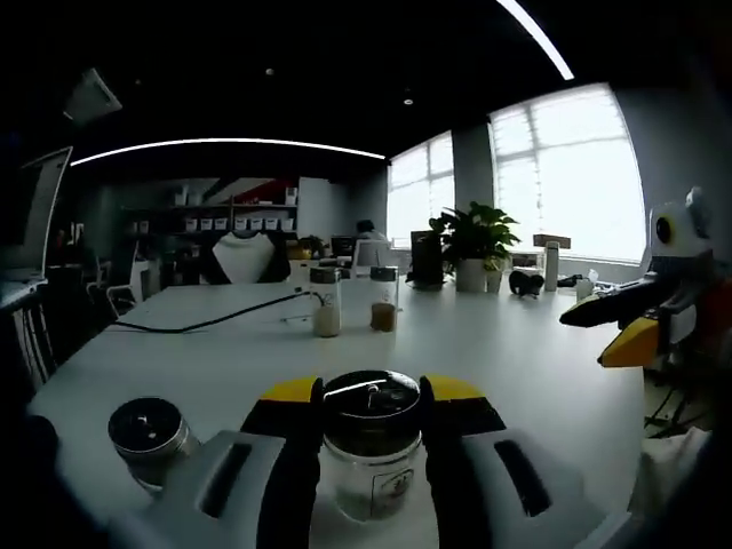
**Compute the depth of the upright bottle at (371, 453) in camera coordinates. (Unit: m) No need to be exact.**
Looks like 0.08 m.

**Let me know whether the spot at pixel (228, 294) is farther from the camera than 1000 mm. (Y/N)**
N

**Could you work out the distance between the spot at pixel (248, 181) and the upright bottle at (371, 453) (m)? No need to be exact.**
5.56 m or so.

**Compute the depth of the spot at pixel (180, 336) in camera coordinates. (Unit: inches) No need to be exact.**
Its depth is about 13 in.

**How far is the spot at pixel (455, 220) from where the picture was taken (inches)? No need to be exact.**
Approximately 35 in.

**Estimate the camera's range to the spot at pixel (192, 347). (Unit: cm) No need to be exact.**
29 cm from the camera.

